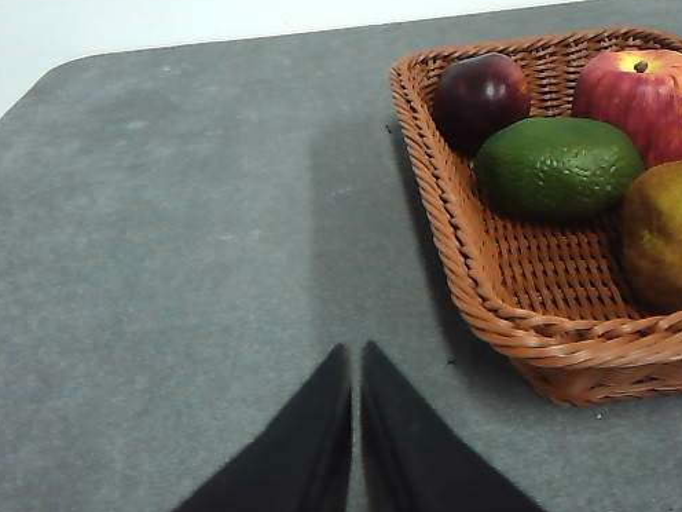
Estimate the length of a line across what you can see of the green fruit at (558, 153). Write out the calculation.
Real span ≈ 5.4 cm
Edge pixels: (558, 117), (558, 220)
Span in pixels = 220 − 117 = 103 px
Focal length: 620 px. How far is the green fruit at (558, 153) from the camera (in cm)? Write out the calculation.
Distance from the camera = focal length × real span / span in pixels = 620 × 5.4 / 103 = 32.5 cm
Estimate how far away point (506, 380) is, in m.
0.265
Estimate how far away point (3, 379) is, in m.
0.291
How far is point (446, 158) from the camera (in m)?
0.343
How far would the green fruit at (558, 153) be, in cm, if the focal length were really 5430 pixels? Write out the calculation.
Distance from the camera = focal length × real span / span in pixels = 5430 × 5.4 / 103 = 284.7 cm
